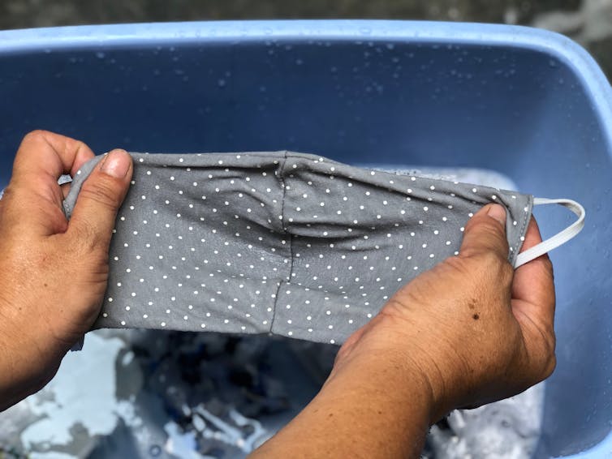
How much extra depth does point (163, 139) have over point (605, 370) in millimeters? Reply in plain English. Approximately 87 mm.
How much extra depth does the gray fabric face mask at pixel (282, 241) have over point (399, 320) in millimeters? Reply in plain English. Approximately 61 mm.
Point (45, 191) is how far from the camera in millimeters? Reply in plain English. Around 412 mm.
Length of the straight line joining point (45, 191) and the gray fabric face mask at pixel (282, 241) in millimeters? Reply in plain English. Approximately 106 mm.
